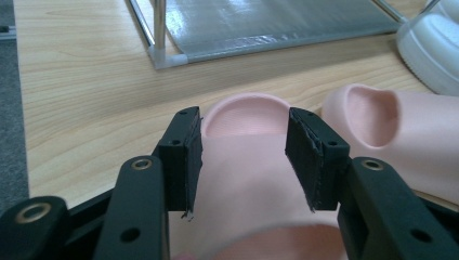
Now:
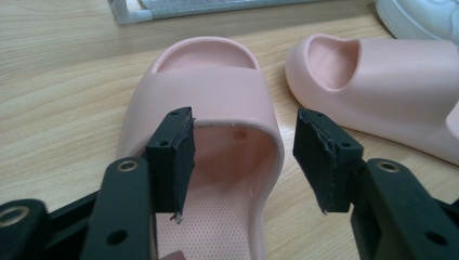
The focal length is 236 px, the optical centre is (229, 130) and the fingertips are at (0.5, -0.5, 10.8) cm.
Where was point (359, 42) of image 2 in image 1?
[396, 95]
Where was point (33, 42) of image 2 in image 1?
[74, 91]
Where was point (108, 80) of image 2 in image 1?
[149, 132]
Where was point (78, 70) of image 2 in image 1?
[119, 122]
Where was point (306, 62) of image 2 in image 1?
[346, 115]
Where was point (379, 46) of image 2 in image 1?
[417, 101]
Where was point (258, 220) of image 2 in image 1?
out of view
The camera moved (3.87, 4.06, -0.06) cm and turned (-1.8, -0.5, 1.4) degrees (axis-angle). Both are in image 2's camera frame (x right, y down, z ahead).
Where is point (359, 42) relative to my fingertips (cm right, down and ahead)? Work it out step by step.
Same point in image 1: (396, 95)
Lens distortion: small
Corrected for the turn = (396, 95) rotated by (1.8, 0.5, -1.4) degrees = (399, 83)
Disparity in y = 83 − 42 = 41 px
Pixels from centre = 83 − 130 = -47 px
Depth = (focal length × move down − pixels from centre × move ahead) ÷ disparity = (236 × 4.06 − (-47) × (-0.06)) ÷ 41 = (958.16 − 2.82) ÷ 41 = 955.34 ÷ 41 = 23.3 cm
Right of the camera ≈ 13.0 cm
Down from the camera ≈ -8.7 cm
From the fingertips = (right, down, depth) − fingertips = (13.0, -8.7, 23.3) − (0.5, -0.5, 10.8) = (12.5, -8.2, 12.5) cm
Between the fingers? no
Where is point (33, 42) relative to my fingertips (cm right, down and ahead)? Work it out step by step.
Same point in image 1: (74, 91)
Lens distortion: small
Corrected for the turn = (74, 91) rotated by (1.8, 0.5, -1.4) degrees = (75, 87)
Disparity in y = 87 − 42 = 45 px
Pixels from centre = 87 − 130 = -43 px
Depth = (focal length × move down − pixels from centre × move ahead) ÷ disparity = (236 × 4.06 − (-43) × (-0.06)) ÷ 45 = (958.16 − 2.58) ÷ 45 = 955.58 ÷ 45 = 21.2 cm
Right of the camera ≈ -17.9 cm
Down from the camera ≈ -7.9 cm
From the fingertips = (right, down, depth) − fingertips = (-17.9, -7.9, 21.2) − (0.5, -0.5, 10.8) = (-18.4, -7.4, 10.4) cm
Between the fingers? no
